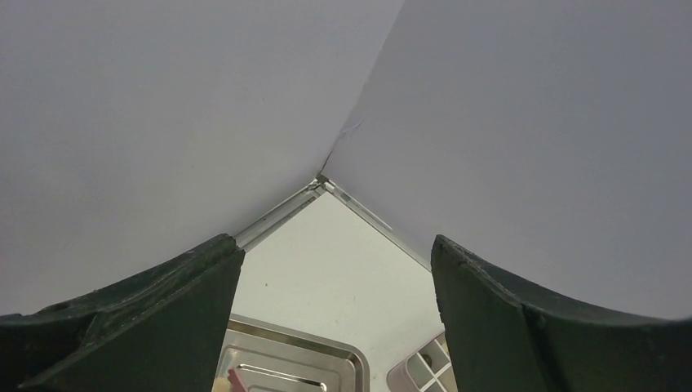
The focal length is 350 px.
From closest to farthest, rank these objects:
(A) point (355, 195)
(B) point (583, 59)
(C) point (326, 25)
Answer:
(C) point (326, 25)
(B) point (583, 59)
(A) point (355, 195)

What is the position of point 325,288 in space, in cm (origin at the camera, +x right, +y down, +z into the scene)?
(-3.3, 15.5, 62.3)

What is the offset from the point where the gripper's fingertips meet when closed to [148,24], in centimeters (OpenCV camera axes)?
(-13.3, -14.2, 9.8)

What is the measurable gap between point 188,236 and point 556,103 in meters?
0.587

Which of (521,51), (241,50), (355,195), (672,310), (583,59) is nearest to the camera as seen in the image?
(241,50)

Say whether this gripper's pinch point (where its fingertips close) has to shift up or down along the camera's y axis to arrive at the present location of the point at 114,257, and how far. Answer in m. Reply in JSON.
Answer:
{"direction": "down", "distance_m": 0.048}

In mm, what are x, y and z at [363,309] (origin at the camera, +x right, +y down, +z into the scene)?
(35, 192, 627)

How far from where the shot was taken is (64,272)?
344 mm

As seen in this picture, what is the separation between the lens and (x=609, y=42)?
468mm

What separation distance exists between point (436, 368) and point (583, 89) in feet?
1.540

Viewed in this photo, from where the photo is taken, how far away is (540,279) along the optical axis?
68.0 cm

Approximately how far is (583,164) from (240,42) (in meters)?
0.533

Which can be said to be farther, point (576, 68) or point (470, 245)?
point (470, 245)

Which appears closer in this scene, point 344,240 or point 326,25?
point 326,25

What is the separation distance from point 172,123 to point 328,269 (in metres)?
0.405

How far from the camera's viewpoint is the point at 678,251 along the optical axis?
0.538 meters

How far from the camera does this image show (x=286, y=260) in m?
0.633

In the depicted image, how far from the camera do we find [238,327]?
50.8 centimetres

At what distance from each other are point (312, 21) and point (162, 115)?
204mm

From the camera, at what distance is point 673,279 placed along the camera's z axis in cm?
55.8

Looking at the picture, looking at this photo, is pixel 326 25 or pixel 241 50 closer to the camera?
pixel 241 50

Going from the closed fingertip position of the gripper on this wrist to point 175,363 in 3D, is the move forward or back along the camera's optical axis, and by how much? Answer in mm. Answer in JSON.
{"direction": "back", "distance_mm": 55}

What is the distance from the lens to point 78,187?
29.1 centimetres

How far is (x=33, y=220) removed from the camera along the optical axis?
275 millimetres

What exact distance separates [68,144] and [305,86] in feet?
1.013

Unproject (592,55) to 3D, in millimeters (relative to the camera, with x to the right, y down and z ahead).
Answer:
(345, -200, 483)

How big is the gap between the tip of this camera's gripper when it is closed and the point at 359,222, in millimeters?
639
